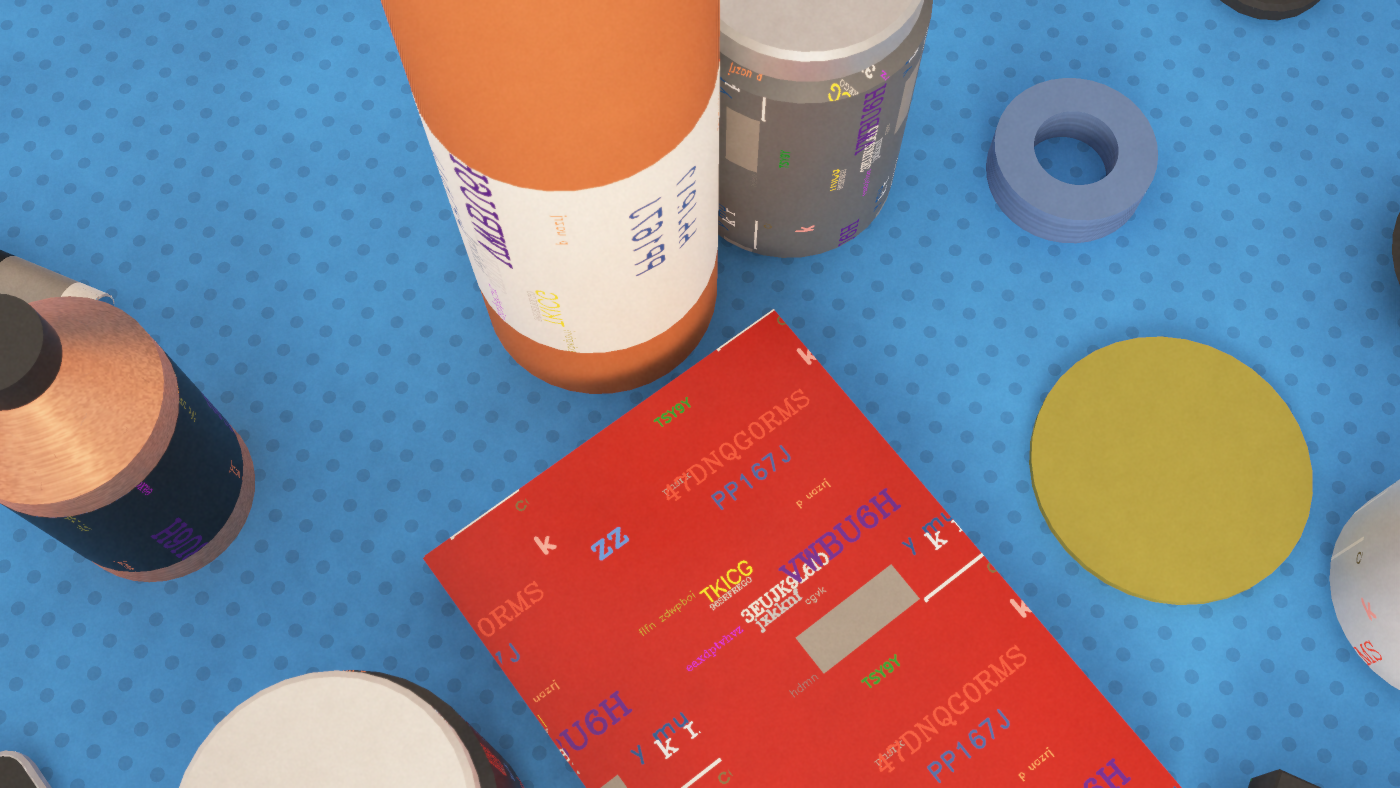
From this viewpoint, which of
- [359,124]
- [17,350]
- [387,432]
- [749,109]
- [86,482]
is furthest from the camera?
[359,124]

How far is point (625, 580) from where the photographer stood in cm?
49.7

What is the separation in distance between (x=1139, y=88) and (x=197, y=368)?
38.3cm

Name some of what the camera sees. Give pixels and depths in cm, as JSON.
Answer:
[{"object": "coaster", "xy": [1170, 470], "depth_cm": 53.2}]

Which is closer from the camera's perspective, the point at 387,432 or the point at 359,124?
the point at 387,432

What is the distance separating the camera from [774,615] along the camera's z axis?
1.617ft

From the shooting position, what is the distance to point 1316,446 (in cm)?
53.9

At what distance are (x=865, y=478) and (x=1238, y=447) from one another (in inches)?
5.52

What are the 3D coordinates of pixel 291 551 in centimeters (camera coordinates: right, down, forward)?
(-14.5, 5.6, 52.7)

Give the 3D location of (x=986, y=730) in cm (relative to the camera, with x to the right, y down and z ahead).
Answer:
(9.3, 10.9, 47.9)

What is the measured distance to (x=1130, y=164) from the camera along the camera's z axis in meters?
0.56

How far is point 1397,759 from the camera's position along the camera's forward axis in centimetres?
49.9

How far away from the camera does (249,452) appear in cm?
54.1

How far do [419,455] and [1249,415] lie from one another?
303mm

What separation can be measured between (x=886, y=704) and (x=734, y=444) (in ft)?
0.33

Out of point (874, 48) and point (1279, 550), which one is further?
point (1279, 550)

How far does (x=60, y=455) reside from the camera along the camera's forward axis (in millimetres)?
427

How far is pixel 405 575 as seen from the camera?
524 mm
